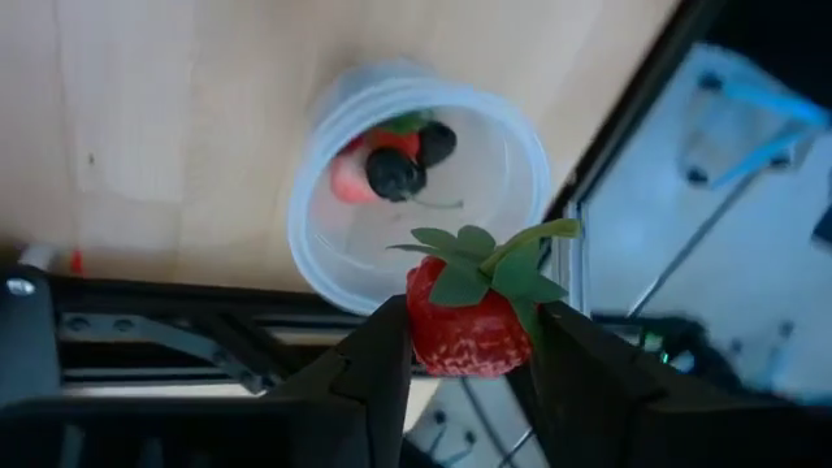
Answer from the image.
[request] Report the distance the tupperware at (484, 182) lies ahead of the fingertips along the gripper's heading.
Options: 7.0 in | 13.2 in
[reply] 7.0 in
[request] Give the straight-line distance between the red strawberry at (464, 330) and the tool tip.
[reply] 0.8 in
[request] Checking alignment with the tupperware at (484, 182): does the arm go left or right?
Options: left | right
[reply] right
